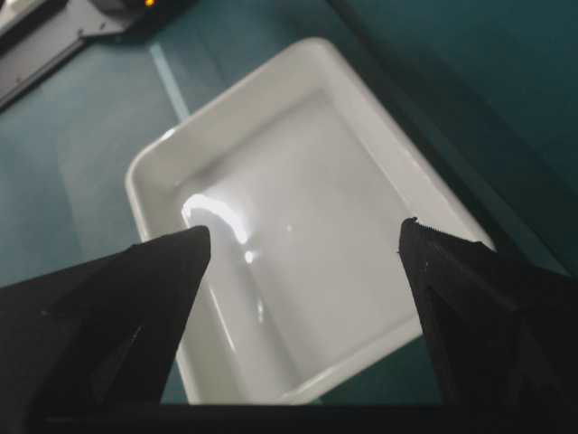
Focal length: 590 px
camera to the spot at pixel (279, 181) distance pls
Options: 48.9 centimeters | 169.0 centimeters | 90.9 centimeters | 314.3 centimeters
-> 48.9 centimeters
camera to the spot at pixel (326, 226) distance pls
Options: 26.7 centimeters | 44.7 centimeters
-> 44.7 centimeters
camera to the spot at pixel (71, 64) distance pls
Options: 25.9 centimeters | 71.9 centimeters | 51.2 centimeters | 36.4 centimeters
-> 71.9 centimeters
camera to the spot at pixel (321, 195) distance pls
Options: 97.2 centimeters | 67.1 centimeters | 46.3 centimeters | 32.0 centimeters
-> 46.3 centimeters
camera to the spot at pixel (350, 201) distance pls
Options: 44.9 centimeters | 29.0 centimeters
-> 44.9 centimeters
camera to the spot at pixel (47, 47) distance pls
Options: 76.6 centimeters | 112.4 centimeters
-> 76.6 centimeters
